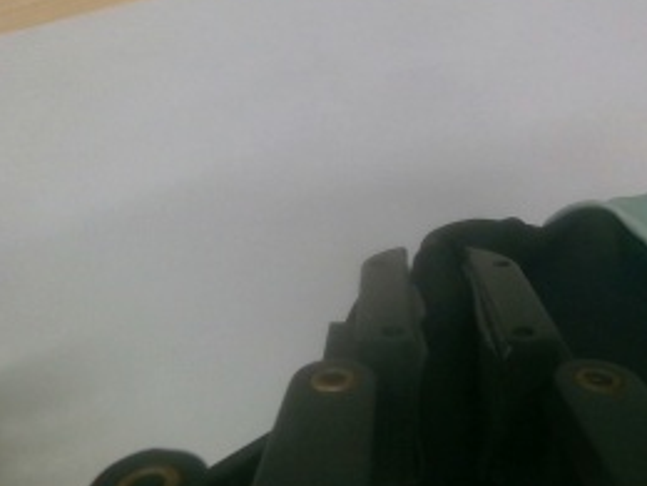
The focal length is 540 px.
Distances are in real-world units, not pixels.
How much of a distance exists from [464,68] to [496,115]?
0.030 metres

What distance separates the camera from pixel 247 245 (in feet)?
0.767

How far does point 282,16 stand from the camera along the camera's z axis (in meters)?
0.272

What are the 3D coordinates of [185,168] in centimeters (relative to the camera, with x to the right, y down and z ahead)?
(-5.9, -3.2, 24.5)

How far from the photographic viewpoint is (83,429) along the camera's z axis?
21.0 centimetres

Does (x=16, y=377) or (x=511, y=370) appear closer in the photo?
(x=511, y=370)

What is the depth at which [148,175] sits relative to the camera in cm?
24.4

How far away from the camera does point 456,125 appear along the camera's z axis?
254mm

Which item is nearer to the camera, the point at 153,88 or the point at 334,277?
the point at 334,277

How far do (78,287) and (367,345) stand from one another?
0.594ft

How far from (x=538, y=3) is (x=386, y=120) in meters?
0.112

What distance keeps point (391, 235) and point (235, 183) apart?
0.072 metres

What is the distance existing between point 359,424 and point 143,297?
0.181 metres

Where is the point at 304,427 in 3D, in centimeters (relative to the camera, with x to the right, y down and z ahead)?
(-0.2, 2.1, 6.3)

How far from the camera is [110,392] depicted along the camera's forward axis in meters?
0.214

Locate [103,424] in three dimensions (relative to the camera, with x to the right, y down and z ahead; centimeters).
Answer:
(-8.2, 6.9, 21.1)

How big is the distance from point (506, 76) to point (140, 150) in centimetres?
17.7

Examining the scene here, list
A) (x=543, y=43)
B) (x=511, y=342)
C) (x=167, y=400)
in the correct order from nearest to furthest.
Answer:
(x=511, y=342)
(x=167, y=400)
(x=543, y=43)

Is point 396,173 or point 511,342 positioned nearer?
point 511,342

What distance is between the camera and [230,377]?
216mm

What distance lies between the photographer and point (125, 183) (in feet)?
0.796

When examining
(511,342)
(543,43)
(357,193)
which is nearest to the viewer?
(511,342)

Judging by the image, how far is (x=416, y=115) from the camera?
25.6 centimetres
